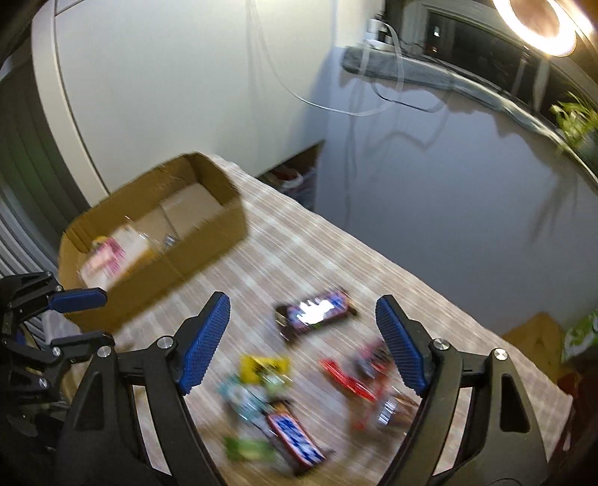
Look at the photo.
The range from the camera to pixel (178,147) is 365 mm.
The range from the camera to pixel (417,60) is 382 mm.
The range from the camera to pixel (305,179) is 802 mm.
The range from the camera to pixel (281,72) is 432 mm.
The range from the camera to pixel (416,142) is 512 mm.
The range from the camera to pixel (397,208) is 683 mm.
